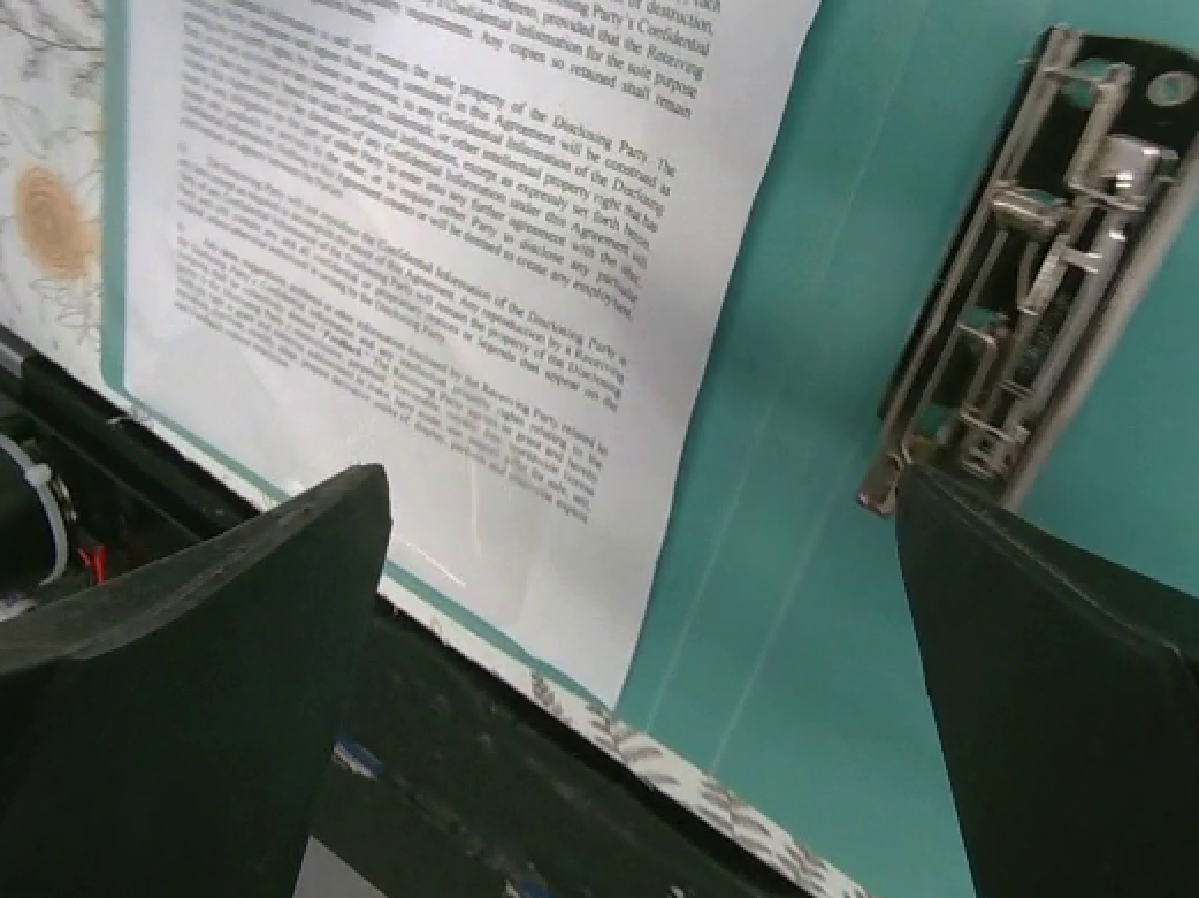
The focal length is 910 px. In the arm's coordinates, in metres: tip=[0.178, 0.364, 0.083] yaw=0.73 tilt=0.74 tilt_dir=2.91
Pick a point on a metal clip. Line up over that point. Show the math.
Metal clip: pixel (1119, 125)
Going straight down, the gripper lands at: (773, 387)
Error right in the picture: about 0.063 m
Error up in the picture: about 0.057 m
Picture right, in the arm's axes = (cos(yaw), sin(yaw)) = (cos(0.73), sin(0.73)) = (0.745, 0.667)
Picture up, in the arm's axes = (-sin(yaw), cos(yaw)) = (-0.667, 0.745)
Move = error right * picture right + error up * picture up = 0.063 * (0.745, 0.667) + 0.057 * (-0.667, 0.745) = (0.009, 0.084) m
Target = tip + move = (0.178, 0.364) + (0.009, 0.084) = (0.187, 0.448) m
Length of the move = sqrt(0.009^2 + 0.084^2) = 0.084 m
Lined up before the move (within 0.02 m)? 0.084 >= 0.02, so no
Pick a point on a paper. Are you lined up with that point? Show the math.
Paper: pixel (449, 148)
Going straight down, the gripper lands at: (773, 387)
Error right in the picture: about -0.085 m
Error up in the picture: about 0.051 m
Picture right, in the arm's axes = (cos(yaw), sin(yaw)) = (cos(0.73), sin(0.73)) = (0.745, 0.667)
Picture up, in the arm's axes = (-sin(yaw), cos(yaw)) = (-0.667, 0.745)
Move = error right * picture right + error up * picture up = -0.085 * (0.745, 0.667) + 0.051 * (-0.667, 0.745) = (-0.097, -0.019) m
Target = tip + move = (0.178, 0.364) + (-0.097, -0.019) = (0.081, 0.345) m
Length of the move = sqrt((-0.097)^2 + (-0.019)^2) = 0.099 m
Lined up (within 0.02 m)? 0.099 >= 0.02, so no
